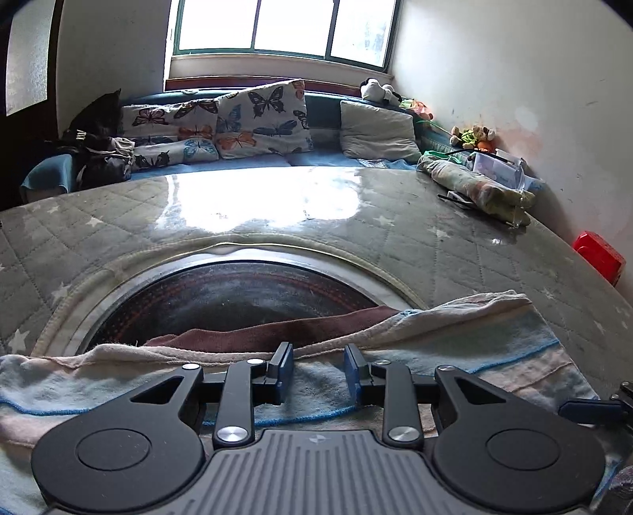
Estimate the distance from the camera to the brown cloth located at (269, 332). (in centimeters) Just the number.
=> 17.7
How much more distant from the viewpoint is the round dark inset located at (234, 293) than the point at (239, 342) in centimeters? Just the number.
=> 4.4
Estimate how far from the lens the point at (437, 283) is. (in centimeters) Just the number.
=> 25.4
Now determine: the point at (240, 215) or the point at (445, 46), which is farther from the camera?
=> point at (445, 46)
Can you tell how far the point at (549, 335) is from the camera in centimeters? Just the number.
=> 18.4
